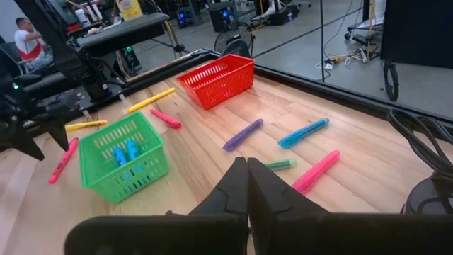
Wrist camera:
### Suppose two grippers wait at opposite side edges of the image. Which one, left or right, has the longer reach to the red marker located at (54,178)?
right

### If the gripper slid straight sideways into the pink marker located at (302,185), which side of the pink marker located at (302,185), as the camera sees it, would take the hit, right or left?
left

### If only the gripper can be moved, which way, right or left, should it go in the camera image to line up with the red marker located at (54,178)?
left

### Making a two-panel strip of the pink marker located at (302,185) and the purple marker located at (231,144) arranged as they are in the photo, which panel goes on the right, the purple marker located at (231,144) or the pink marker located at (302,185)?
the pink marker

